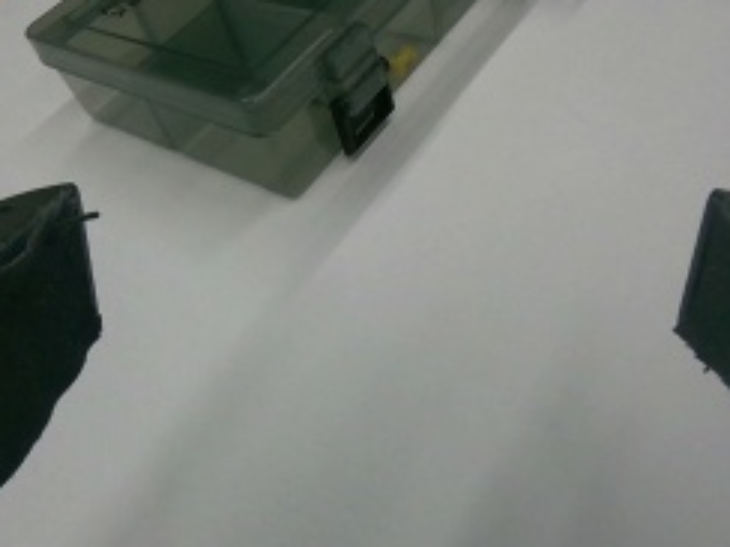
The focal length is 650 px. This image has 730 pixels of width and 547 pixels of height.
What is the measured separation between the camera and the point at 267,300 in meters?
0.202

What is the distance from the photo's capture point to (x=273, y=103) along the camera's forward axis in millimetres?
192

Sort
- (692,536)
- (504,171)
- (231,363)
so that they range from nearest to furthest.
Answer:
1. (692,536)
2. (231,363)
3. (504,171)

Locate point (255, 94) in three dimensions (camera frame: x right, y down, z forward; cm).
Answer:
(-3.3, -5.4, 19.0)

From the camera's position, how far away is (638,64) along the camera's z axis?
231mm

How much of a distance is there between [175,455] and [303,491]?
0.039m

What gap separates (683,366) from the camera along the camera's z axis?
6.43 inches

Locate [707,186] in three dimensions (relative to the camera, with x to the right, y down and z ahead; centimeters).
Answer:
(10.1, -2.6, 19.4)

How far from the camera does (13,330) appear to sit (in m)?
0.073

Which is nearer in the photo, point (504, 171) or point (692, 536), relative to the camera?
point (692, 536)

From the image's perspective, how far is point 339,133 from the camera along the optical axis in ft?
0.729

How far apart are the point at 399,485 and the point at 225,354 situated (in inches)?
2.58

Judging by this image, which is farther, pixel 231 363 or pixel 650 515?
pixel 231 363

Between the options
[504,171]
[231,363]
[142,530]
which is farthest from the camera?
[504,171]

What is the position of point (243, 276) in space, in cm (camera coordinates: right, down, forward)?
(-4.0, 0.1, 21.0)

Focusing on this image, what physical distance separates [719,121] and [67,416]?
221mm

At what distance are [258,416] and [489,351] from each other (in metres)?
0.065

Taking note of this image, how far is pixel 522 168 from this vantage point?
213 millimetres

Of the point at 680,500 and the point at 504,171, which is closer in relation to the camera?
the point at 680,500

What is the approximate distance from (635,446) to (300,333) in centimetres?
9.3

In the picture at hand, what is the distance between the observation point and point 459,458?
0.528ft

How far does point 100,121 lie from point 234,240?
4.27 inches

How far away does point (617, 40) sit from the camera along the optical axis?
0.242 m
